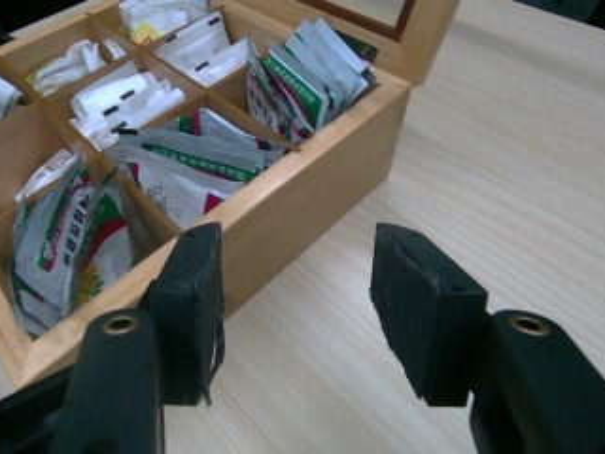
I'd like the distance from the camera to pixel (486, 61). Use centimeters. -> 37.3
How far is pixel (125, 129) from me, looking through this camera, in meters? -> 0.191
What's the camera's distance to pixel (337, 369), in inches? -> 8.4
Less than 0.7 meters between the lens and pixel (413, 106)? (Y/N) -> Y.
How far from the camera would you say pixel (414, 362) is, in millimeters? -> 82
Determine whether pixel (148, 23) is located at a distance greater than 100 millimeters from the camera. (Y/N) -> Y.
